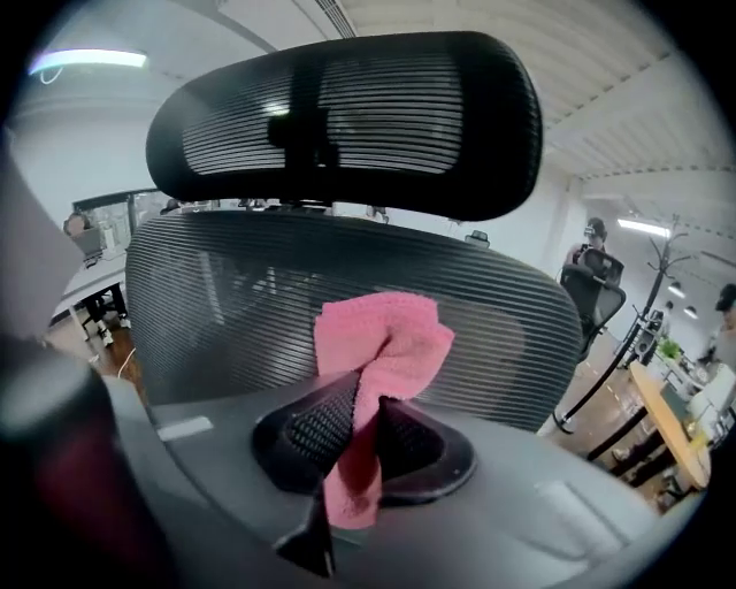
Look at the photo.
Comparing the surface at x=292, y=428 with the surface at x=340, y=392, the object at greater depth is the surface at x=340, y=392.
As the crow flies, the surface at x=292, y=428 to the surface at x=340, y=392 is 0.036 metres.
